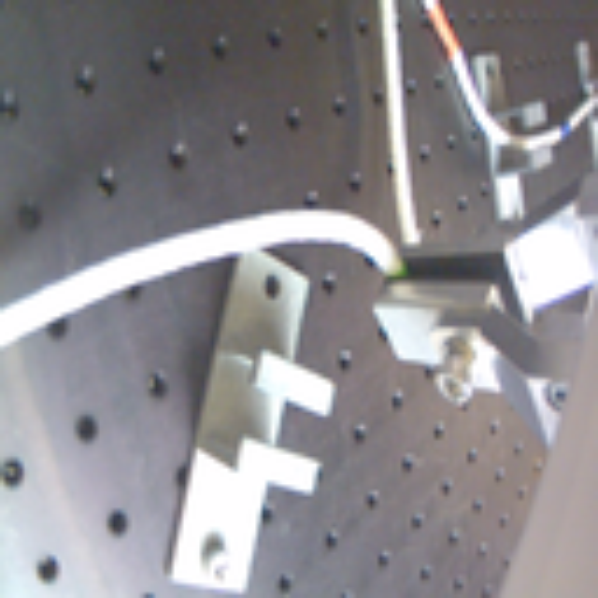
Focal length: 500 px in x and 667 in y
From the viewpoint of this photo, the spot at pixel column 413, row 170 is 22.4 centimeters away.
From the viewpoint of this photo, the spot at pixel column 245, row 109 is 16.9 centimeters away.
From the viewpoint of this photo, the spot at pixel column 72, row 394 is 13.3 centimeters away.
